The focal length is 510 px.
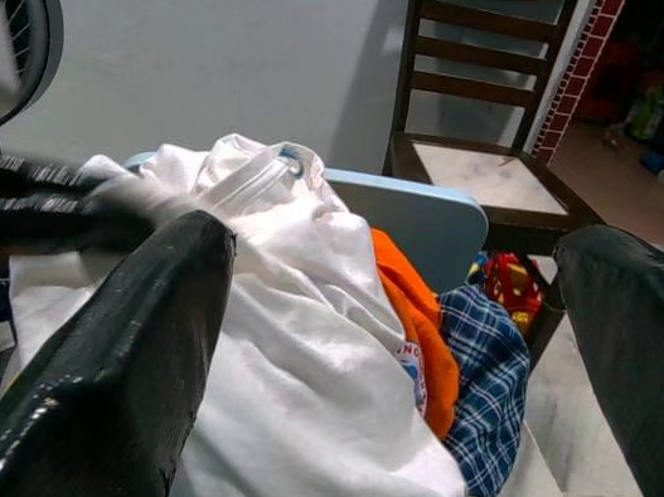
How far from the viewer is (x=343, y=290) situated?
29.2cm

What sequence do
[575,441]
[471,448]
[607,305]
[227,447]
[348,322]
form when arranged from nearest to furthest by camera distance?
[607,305]
[227,447]
[348,322]
[471,448]
[575,441]

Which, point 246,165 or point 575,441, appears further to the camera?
point 575,441

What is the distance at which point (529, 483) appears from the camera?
917 millimetres

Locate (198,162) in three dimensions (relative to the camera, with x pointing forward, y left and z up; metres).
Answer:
(0.363, 0.094, 0.061)

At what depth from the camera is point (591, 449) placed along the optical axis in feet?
3.487

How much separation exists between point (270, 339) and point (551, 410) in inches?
42.52

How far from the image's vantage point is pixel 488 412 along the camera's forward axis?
1.169 ft

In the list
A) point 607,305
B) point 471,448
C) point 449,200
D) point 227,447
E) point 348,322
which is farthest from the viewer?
point 449,200

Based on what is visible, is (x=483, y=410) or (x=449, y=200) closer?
(x=483, y=410)

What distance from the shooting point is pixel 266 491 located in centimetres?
19.3

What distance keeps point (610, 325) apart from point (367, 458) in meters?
0.163

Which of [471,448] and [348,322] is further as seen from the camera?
[471,448]

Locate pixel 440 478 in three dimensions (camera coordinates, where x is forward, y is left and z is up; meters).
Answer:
(0.254, -0.054, -0.114)

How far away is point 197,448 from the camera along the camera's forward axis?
0.660 ft

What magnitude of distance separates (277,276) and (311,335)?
0.037 meters

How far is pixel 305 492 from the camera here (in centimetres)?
19.6

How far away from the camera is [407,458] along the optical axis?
24.3 centimetres

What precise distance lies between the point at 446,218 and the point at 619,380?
452 millimetres

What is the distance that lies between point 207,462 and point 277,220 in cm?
14.2

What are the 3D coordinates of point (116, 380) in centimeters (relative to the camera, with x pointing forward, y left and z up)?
(6.0, 2.5, -1.5)

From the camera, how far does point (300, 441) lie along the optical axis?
207mm

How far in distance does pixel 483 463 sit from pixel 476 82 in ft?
3.286
